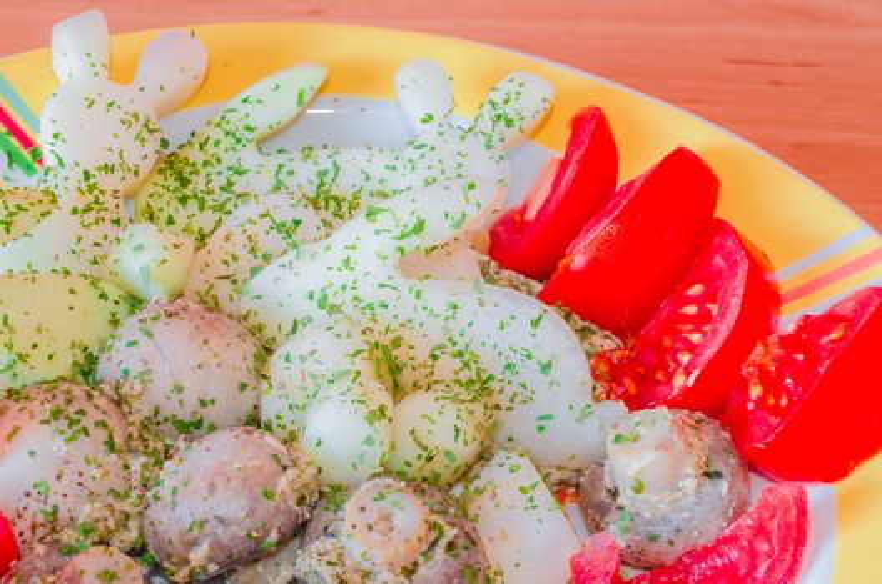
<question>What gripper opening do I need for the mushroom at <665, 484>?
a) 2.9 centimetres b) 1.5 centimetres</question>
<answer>a) 2.9 centimetres</answer>
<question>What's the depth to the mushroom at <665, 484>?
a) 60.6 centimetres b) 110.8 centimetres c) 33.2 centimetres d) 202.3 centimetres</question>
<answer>c) 33.2 centimetres</answer>
